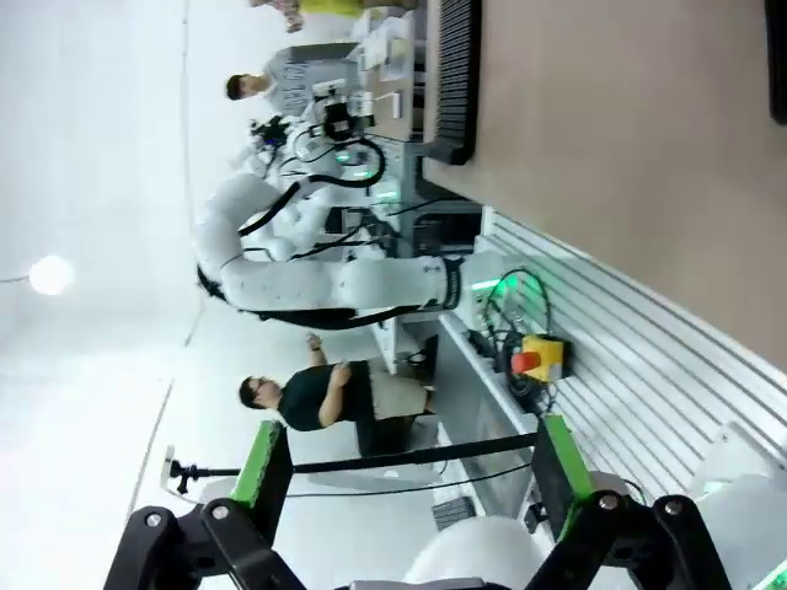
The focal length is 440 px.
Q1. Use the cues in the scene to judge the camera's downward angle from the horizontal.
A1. ~13 deg.

